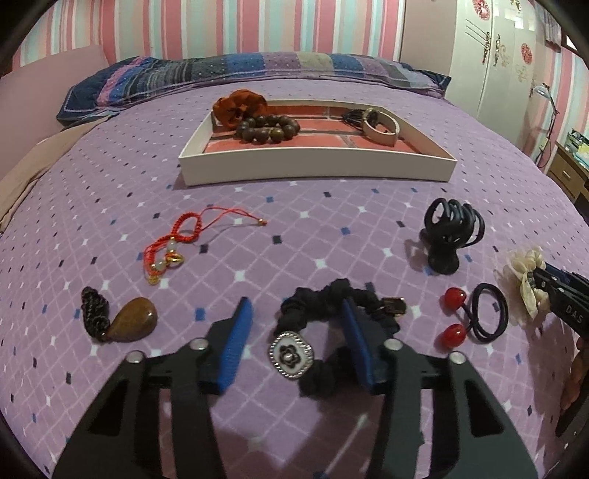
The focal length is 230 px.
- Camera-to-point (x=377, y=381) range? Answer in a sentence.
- It's roughly 0.062 m from the lens.
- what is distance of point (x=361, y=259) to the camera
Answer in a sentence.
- It's about 0.157 m away.
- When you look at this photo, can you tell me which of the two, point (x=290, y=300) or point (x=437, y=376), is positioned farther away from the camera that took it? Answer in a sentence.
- That's point (x=290, y=300).
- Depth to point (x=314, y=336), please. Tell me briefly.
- 0.117 m from the camera.
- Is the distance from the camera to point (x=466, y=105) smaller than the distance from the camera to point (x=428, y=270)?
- No
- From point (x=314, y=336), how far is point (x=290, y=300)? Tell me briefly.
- Straight line: 0.025 m.
